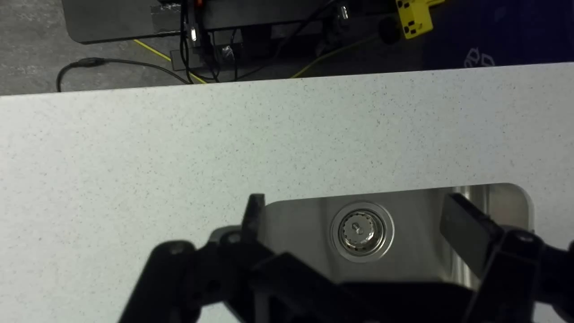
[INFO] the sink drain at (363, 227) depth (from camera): 61 cm
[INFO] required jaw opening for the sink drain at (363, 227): 11 cm
